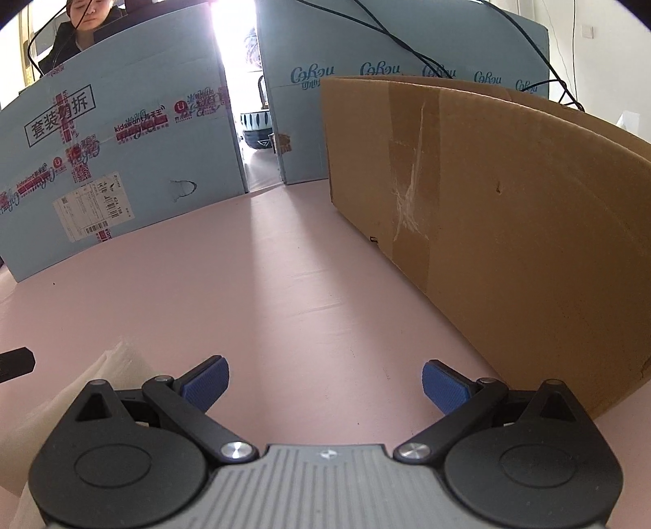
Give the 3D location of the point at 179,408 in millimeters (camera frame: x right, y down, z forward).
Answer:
(-39, 32, 70)

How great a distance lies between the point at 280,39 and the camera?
0.883 feet

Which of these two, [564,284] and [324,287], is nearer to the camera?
[564,284]

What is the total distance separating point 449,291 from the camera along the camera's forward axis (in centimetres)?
17.6

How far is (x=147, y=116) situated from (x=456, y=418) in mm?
415

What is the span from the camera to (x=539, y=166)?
0.086 metres

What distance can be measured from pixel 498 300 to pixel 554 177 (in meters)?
0.072

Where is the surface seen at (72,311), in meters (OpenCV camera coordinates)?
(-0.281, 0.025, 0.250)

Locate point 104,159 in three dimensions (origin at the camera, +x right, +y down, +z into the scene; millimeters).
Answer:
(-292, -171, 294)

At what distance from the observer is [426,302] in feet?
0.712

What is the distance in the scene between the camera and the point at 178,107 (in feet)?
0.953

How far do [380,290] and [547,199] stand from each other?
0.503 feet

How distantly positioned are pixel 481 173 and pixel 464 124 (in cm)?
2.4

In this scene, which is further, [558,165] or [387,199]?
[387,199]

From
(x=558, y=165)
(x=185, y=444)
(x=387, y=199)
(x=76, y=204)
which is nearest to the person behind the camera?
(x=185, y=444)

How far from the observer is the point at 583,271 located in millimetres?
83

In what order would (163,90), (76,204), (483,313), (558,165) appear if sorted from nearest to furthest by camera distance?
(558,165), (483,313), (163,90), (76,204)

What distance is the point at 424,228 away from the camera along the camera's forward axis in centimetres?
17.8

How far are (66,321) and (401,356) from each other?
33.3 centimetres

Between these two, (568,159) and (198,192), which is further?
(198,192)

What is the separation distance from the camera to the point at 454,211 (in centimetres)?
14.4

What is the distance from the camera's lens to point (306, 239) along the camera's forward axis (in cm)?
29.4

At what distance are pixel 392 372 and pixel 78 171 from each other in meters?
0.446
